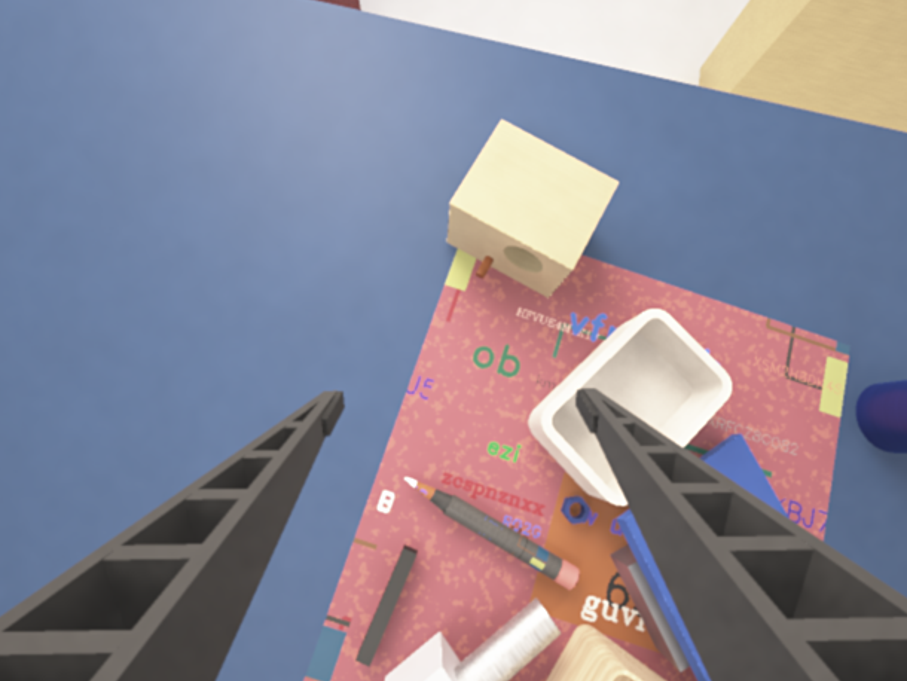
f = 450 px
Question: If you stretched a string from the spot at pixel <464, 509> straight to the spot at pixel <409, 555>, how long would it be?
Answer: about 4.5 cm

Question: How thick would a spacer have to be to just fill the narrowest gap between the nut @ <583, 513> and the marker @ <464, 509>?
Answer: about 2.3 cm

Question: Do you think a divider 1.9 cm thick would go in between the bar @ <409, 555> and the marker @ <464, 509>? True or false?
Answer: true

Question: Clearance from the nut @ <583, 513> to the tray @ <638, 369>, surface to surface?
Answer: about 0.6 cm

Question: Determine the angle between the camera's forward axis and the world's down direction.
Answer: about 12 deg

